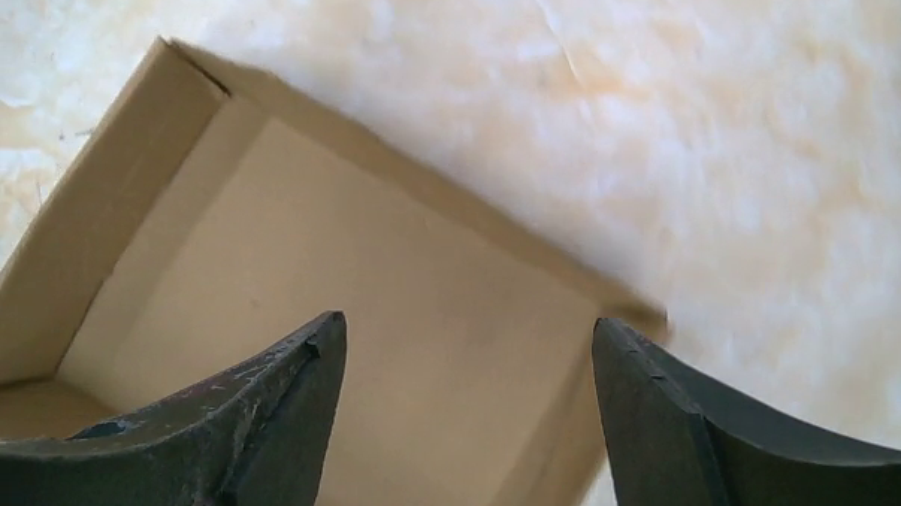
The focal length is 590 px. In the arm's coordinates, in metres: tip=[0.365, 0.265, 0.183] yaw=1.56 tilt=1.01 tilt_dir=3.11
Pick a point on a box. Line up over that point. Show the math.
Box: at (227, 209)
Going straight down, the gripper lands at: (458, 329)
Gap right in the image: about -0.125 m
Gap up in the image: about 0.064 m
Image right, in the arm's axes = (cos(yaw), sin(yaw)) = (cos(1.56), sin(1.56)) = (0.011, 1.000)
Image up, in the arm's axes = (-sin(yaw), cos(yaw)) = (-1.000, 0.011)
Move = gap right * image right + gap up * image up = -0.125 * (0.011, 1.000) + 0.064 * (-1.000, 0.011) = (-0.065, -0.124) m
Goal = tip + move = (0.365, 0.265) + (-0.065, -0.124) = (0.300, 0.141) m
Distance to move = sqrt((-0.065)^2 + (-0.124)^2) = 0.140 m
Lined up to begin with (within 0.02 m)? 0.140 >= 0.02, so no
